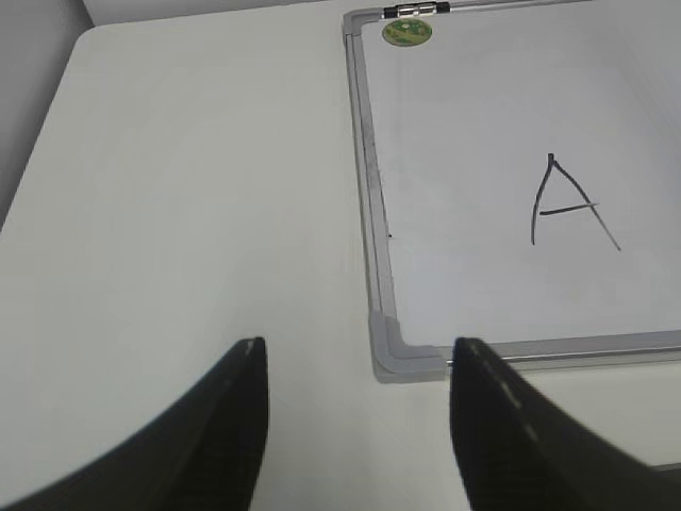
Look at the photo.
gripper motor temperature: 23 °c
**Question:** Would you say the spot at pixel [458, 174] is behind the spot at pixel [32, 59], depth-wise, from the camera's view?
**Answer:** no

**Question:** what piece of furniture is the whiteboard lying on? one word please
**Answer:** table

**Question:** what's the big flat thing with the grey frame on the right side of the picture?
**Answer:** it's a whiteboard.

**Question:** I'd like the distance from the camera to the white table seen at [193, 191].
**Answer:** The depth is 462 millimetres.

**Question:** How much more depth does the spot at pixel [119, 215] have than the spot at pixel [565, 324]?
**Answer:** The gap is 94 millimetres.

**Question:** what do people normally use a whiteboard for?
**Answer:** writing and drawing with markers

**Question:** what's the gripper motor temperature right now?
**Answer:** the gripper motor is at 23 °c.

